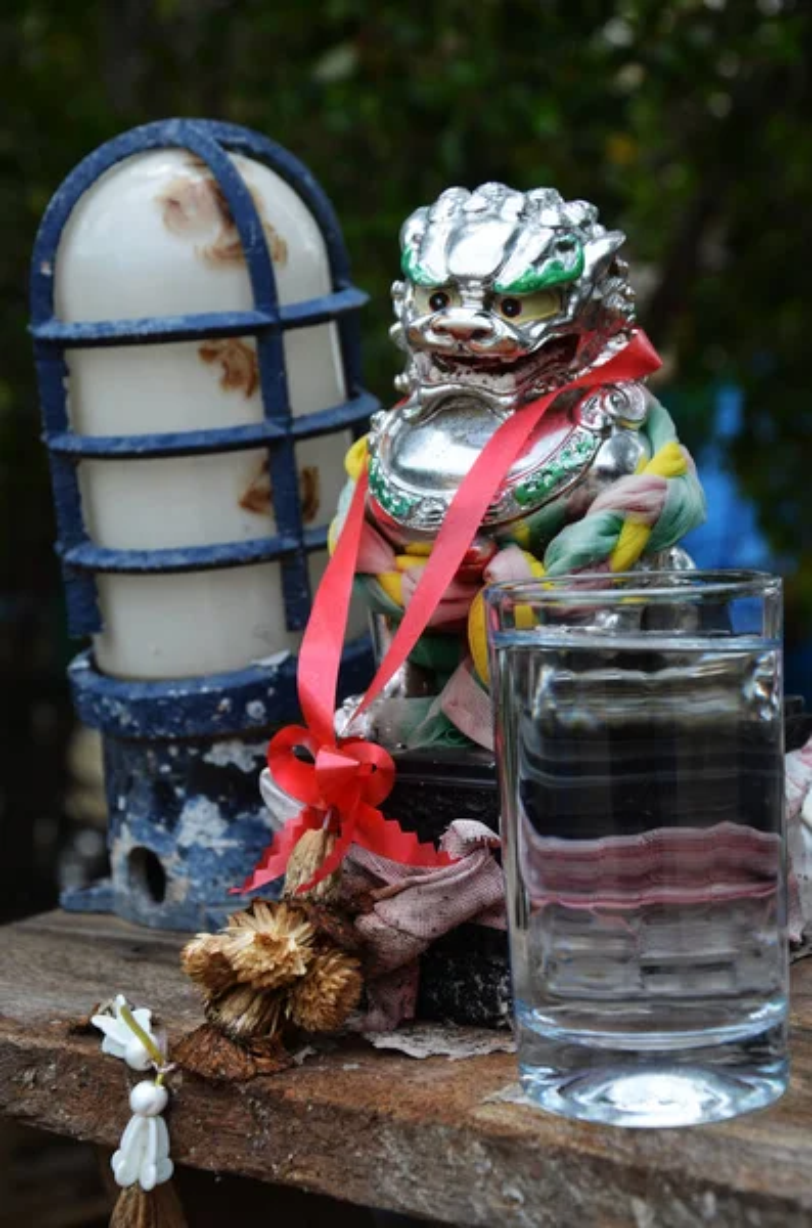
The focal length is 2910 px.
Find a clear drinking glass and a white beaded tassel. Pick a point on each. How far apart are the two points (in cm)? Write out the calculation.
Clear drinking glass: pixel (643, 842), depth ≈ 62.8 cm
White beaded tassel: pixel (144, 1124), depth ≈ 68.3 cm
Difference in the image plane ≈ 13.3 cm
Depth difference = 68.3 − 62.8 = 5.5 cm
Total distance = √(difference in the image plane² + depth difference²) = √(13.3² + 5.5²) = 14.4 cm
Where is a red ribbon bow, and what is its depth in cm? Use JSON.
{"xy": [320, 660], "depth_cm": 72.7}
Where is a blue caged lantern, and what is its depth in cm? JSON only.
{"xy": [191, 484], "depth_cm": 83.4}
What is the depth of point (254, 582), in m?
0.845
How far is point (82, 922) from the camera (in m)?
0.859
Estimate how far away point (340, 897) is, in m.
0.701
